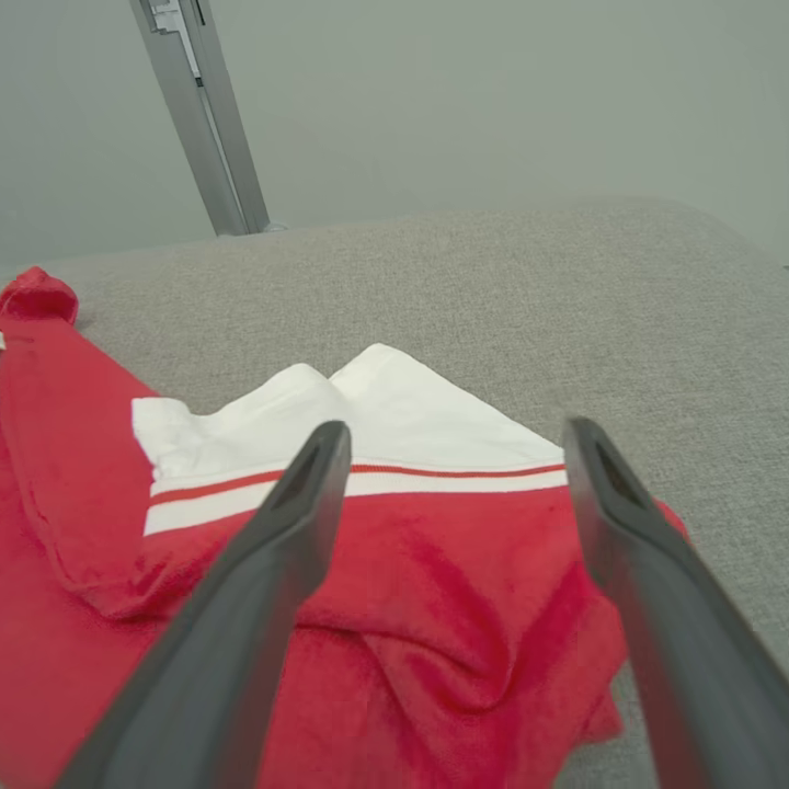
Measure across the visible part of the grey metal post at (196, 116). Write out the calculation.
Real size: about 6.9 cm
Edge pixels: (174, 124), (236, 104)
Apparent size = sqrt((236 - 174)^2 + (124 - 104)^2) = 65 px
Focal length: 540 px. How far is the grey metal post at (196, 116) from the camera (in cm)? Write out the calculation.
Distance = focal length * real size / apparent size = 540 * 6.9 / 65 = 57.3 cm
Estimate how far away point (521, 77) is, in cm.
59.1
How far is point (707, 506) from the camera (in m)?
0.201
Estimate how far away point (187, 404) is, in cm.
24.2
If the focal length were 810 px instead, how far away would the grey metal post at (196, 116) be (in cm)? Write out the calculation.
Distance = focal length * real size / apparent size = 810 * 6.9 / 65 = 86.0 cm
